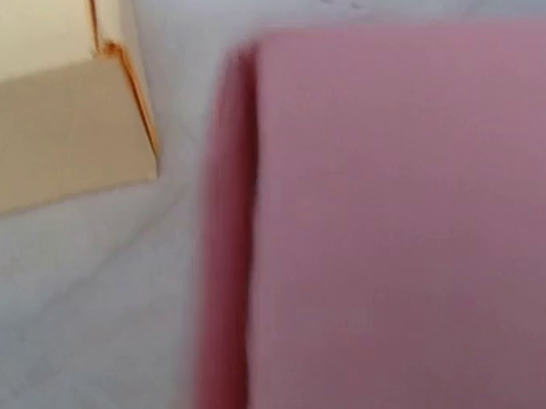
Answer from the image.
Range to point (97,400)? No need to be exact. roughly 137mm
Is point (134,82) further away from the camera than point (223,4)? Return a boolean. false
Please verify whether the lens is less than 70mm from point (100,210). Return a boolean. false
At what distance from the camera does point (194,292) appear? No need to be exact. roughly 147mm
